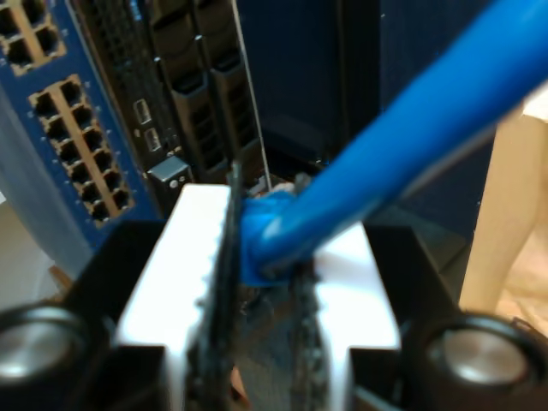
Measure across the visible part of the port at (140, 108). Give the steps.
Real size ~ 1.3 cm
Endpoints: (138, 100), (146, 123)
Size in the image = sqrt((146 - 138)**2 + (123 - 100)**2) = 24 px
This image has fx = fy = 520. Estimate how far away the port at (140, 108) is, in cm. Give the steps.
Distance = focal length * real size / size in the image = 520 * 1.3 / 24 = 28.2 cm
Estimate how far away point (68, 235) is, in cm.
32.1
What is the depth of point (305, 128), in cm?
54.9
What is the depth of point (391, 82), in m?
0.432
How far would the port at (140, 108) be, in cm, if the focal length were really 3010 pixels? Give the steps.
Distance = focal length * real size / size in the image = 3010 * 1.3 / 24 = 163.0 cm
